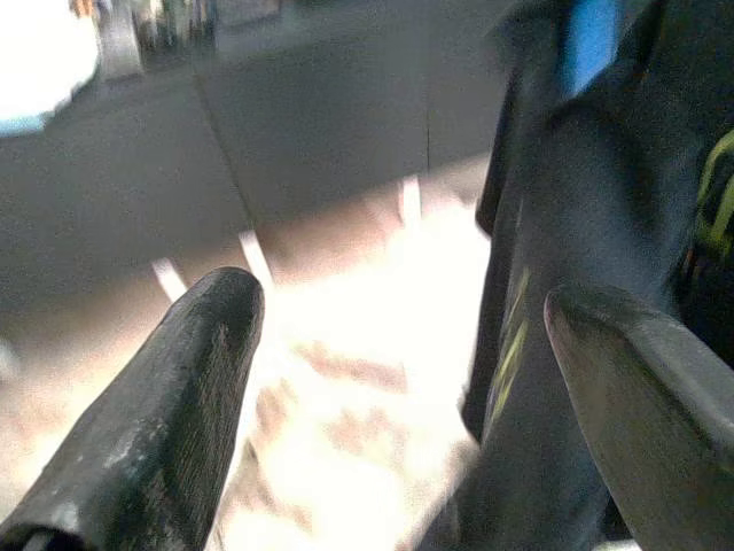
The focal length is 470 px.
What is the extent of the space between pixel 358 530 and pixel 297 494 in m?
0.12

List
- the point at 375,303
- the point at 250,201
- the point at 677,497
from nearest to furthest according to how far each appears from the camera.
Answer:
1. the point at 677,497
2. the point at 250,201
3. the point at 375,303

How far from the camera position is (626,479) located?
0.07 m

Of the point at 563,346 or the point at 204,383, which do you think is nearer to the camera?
the point at 204,383

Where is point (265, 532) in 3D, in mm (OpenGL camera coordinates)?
(-172, -426, -771)

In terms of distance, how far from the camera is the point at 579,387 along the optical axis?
0.293 feet

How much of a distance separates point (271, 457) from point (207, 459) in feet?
2.82

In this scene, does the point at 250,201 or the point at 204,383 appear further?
the point at 250,201

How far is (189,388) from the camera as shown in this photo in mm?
62

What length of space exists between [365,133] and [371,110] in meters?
0.04

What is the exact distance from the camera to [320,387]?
942 millimetres

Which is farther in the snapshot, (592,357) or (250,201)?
(250,201)

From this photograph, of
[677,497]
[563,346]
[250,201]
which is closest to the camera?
[677,497]

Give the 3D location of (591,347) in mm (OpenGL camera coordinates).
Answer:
(40, -13, -84)

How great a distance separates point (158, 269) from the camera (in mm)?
863

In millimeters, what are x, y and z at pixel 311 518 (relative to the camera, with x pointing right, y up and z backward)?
(-97, -406, -778)

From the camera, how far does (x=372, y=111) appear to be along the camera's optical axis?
2.671ft

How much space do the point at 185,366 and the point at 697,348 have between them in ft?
0.24

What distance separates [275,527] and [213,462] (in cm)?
81.6

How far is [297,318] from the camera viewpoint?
3.511 ft

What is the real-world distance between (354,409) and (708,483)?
2.879 feet

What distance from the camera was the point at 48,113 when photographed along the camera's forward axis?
61.7 cm

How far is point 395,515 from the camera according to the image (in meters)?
0.77
